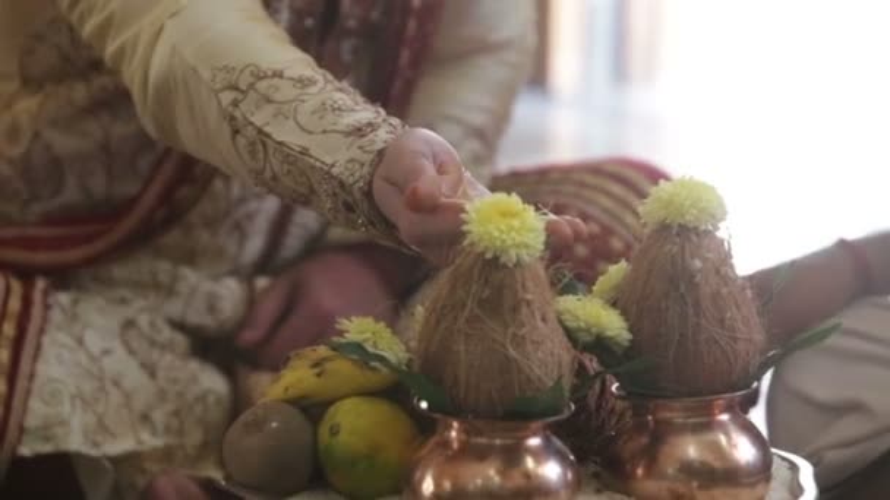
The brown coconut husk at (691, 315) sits one hundred sixty-four centimetres from the camera.
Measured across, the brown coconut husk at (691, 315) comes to eight centimetres.
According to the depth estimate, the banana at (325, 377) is one hundred seventy-four centimetres from the camera.
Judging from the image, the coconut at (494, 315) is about fifteen centimetres long.
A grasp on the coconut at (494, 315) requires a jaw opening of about nine centimetres.
